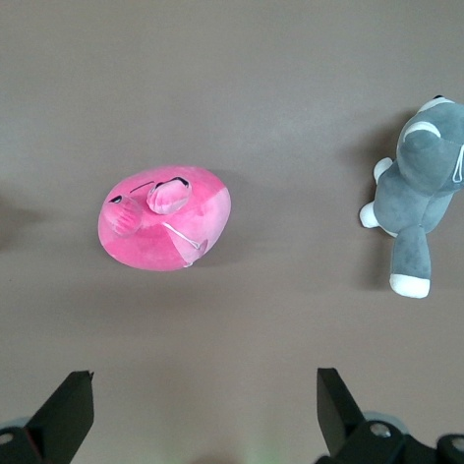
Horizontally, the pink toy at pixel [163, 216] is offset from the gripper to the left.
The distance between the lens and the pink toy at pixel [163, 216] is 18 inches.
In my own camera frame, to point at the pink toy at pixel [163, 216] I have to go up.
